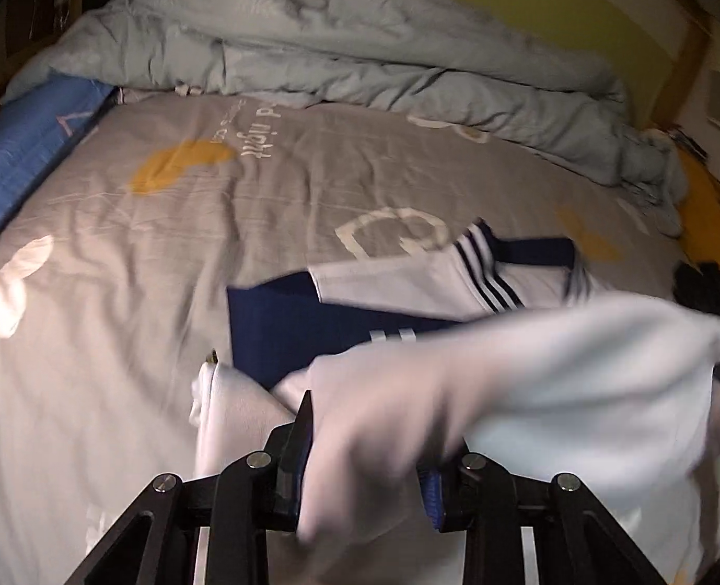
does the camera sit more than 0.5 metres from the point at (283, 251)
True or false?
=> False
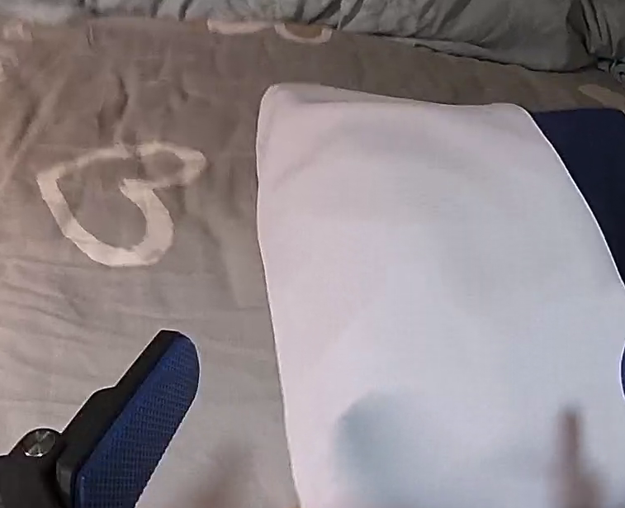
does the camera sit more than 1 metre from the point at (252, 11)
True or false?
=> False
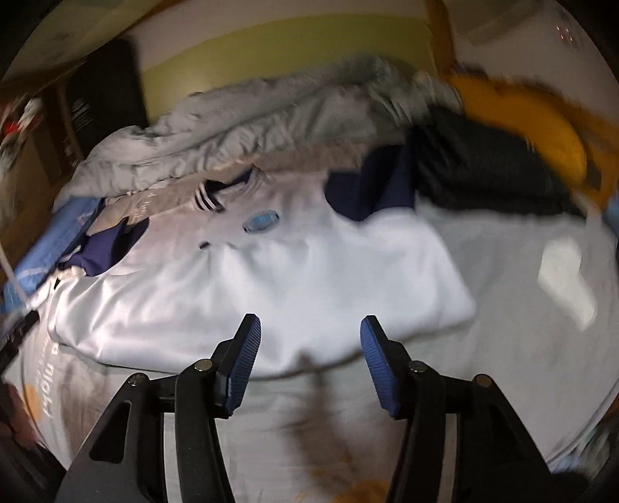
does the camera sit more than 0.078 metres from the point at (441, 289)
True or false?
=> True
